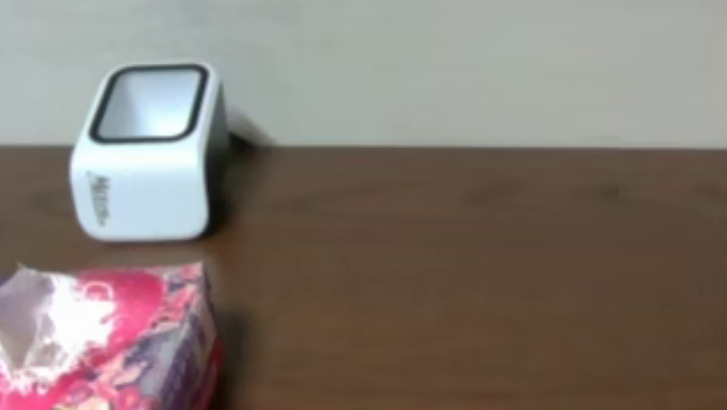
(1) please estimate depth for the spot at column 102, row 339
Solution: The depth is 31 centimetres.
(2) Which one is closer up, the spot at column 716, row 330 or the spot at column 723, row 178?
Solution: The spot at column 716, row 330, I think.
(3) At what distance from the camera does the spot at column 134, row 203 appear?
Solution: Roughly 49 centimetres.
